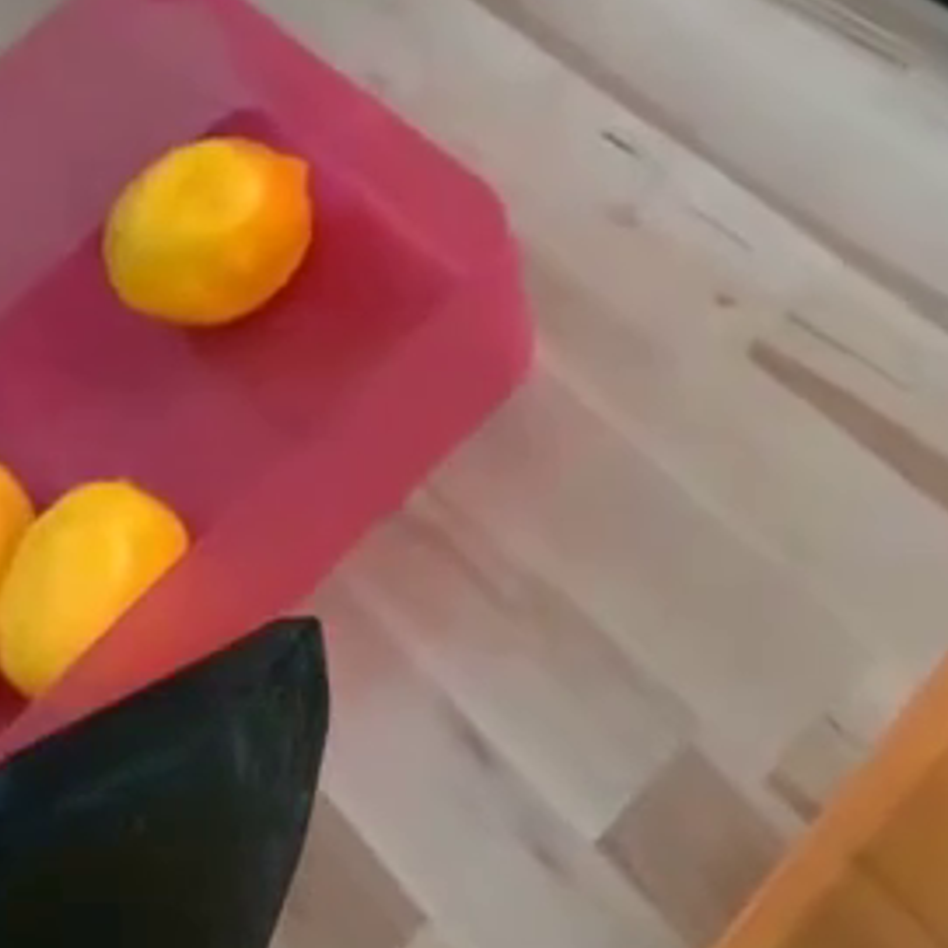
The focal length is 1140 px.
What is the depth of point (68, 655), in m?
0.305
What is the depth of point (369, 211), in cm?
39.0
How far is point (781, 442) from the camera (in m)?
0.336
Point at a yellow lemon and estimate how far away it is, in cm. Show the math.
Pixel: (208, 239)
Endpoints: (106, 230), (309, 230)
Apparent span = 309 - 106 = 203 px
Physical span: about 6.1 cm
Distance = focal length * physical span / apparent span = 1140 * 6.1 / 203 = 34.3 cm
